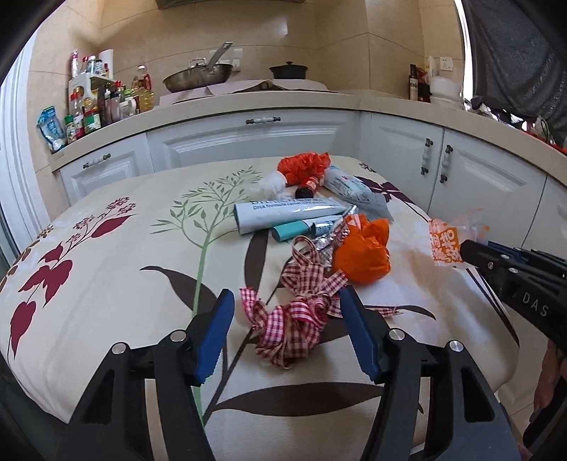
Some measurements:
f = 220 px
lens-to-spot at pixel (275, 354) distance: 10 centimetres
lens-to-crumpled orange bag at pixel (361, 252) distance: 14 centimetres
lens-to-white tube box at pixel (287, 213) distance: 21 centimetres
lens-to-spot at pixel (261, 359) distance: 11 centimetres
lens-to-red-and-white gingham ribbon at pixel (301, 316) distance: 10 centimetres
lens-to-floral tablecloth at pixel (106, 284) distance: 15 centimetres
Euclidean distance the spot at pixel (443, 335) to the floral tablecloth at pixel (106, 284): 29 centimetres
